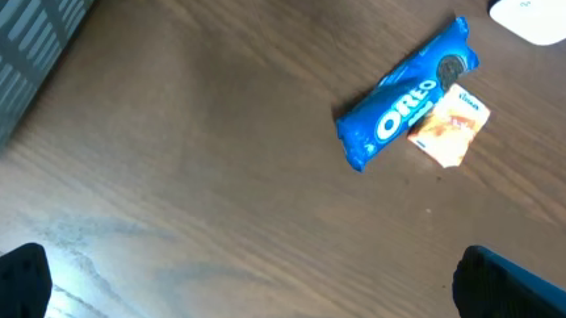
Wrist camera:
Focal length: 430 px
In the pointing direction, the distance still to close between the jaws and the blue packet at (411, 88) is 31.3 centimetres.
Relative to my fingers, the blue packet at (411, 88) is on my right.
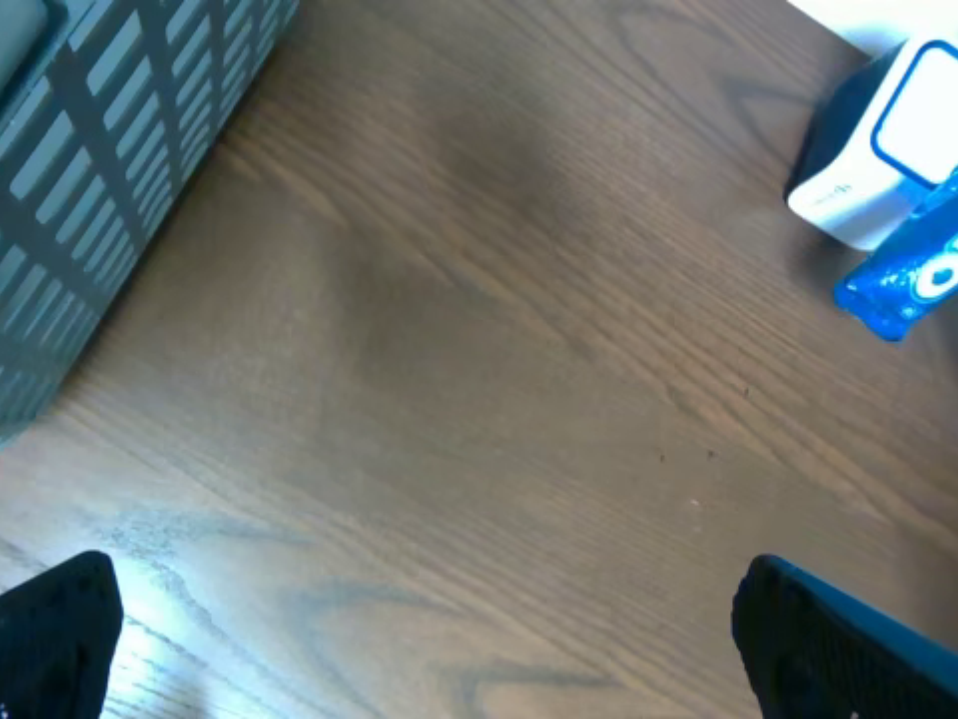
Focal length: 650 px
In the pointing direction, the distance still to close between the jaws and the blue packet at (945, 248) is 29.6 centimetres.
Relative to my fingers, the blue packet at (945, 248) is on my right.
